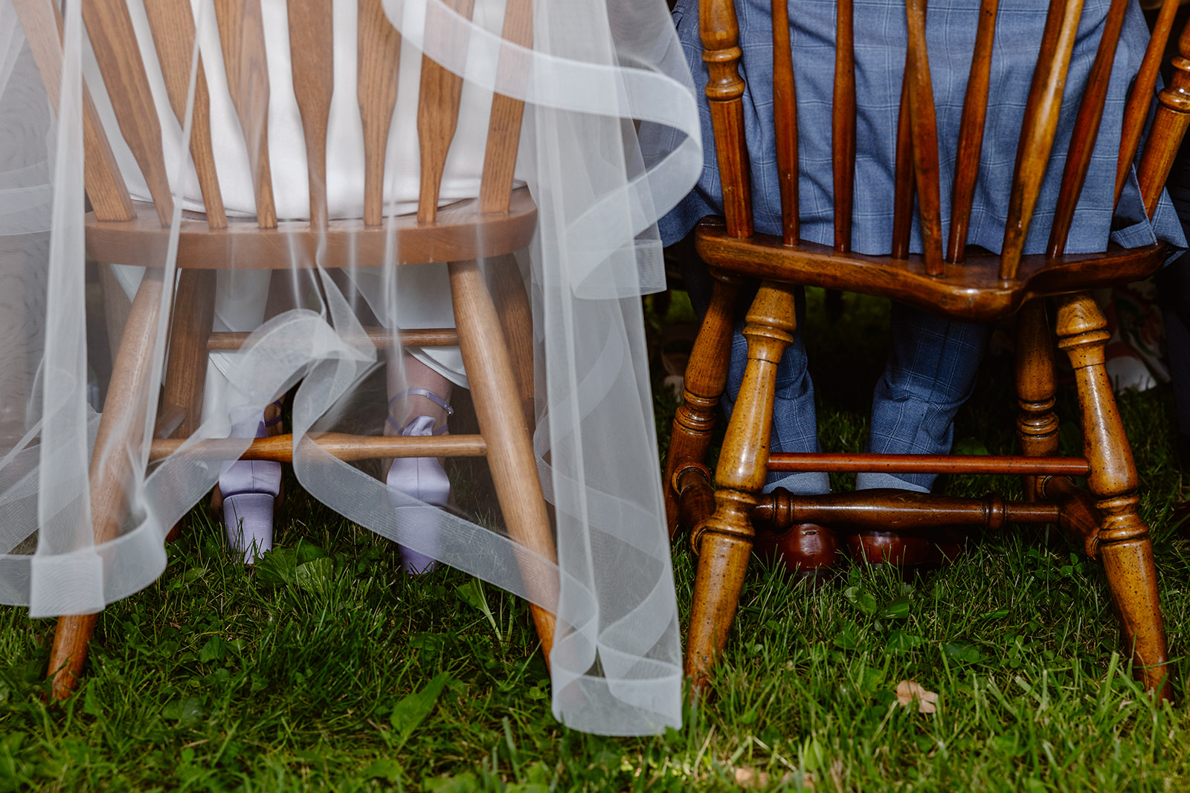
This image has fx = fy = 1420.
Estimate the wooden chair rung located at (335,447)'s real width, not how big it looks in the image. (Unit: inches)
0.9in.
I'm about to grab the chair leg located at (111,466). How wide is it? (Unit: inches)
1.3in.
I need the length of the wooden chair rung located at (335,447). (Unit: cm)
32.1cm.
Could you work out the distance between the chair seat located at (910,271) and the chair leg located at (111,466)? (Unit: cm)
73.7cm.
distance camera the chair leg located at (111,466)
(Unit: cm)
128.5cm.
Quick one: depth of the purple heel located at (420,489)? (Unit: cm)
142.1cm.
